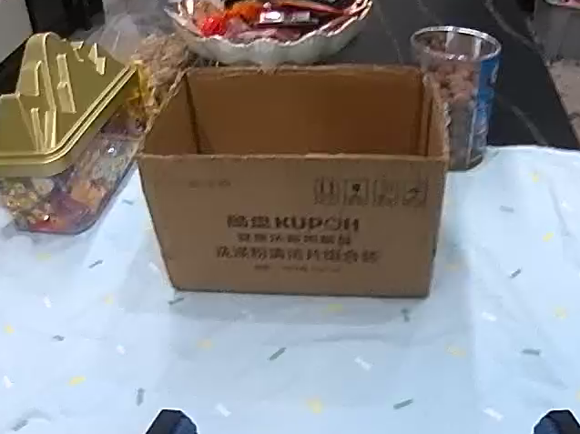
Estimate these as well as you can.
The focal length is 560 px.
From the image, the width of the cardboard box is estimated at 9.0 inches.
